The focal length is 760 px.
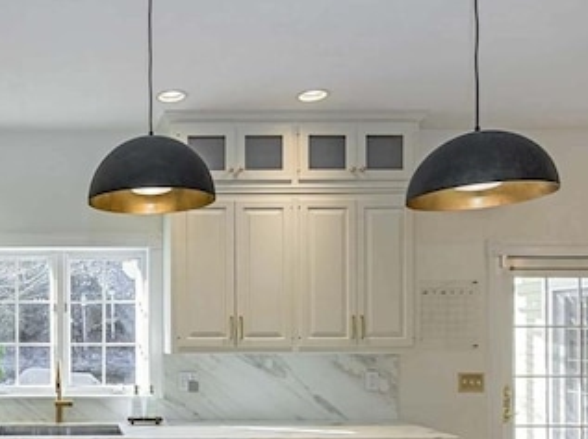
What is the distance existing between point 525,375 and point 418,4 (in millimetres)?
2619

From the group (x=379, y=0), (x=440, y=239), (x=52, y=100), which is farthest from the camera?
(x=440, y=239)

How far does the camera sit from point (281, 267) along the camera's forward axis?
4.26 metres

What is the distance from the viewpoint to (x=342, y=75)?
12.4 feet

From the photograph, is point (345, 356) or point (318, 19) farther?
point (345, 356)

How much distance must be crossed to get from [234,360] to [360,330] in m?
0.79

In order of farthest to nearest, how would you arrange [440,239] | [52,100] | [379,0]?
1. [440,239]
2. [52,100]
3. [379,0]

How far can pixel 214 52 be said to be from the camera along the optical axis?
3403 mm

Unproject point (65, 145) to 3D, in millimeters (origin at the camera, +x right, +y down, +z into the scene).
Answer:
(-1381, -449, 4557)

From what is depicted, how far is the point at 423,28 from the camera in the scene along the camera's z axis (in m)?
3.28

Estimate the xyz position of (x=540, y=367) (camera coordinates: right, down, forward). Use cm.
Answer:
(149, 91, 478)

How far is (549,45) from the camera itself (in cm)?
354

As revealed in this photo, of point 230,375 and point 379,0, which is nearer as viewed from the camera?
point 379,0

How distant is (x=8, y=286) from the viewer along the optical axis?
4.46 meters

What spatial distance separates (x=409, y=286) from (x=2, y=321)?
2.41 meters

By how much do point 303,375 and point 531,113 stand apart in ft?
6.49

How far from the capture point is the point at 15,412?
4.27 metres

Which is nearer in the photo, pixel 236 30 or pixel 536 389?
pixel 236 30

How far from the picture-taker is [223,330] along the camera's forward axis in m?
4.16

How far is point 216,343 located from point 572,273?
2259 millimetres

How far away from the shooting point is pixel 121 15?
117 inches

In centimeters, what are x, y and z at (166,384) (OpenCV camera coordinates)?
(-77, 99, 445)

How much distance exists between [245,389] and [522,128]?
229 cm
